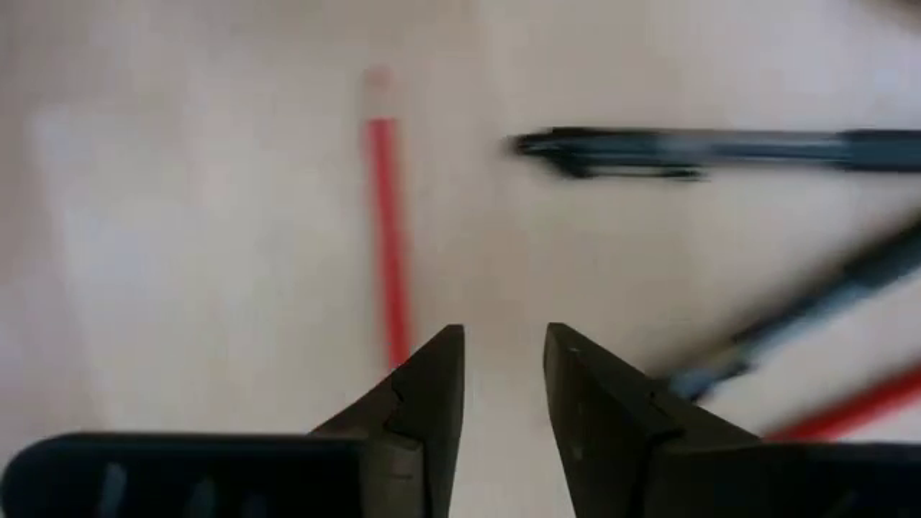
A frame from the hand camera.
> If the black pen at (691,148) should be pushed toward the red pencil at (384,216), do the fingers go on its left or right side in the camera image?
Right.
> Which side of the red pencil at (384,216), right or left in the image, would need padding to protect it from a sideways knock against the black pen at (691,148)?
Right.
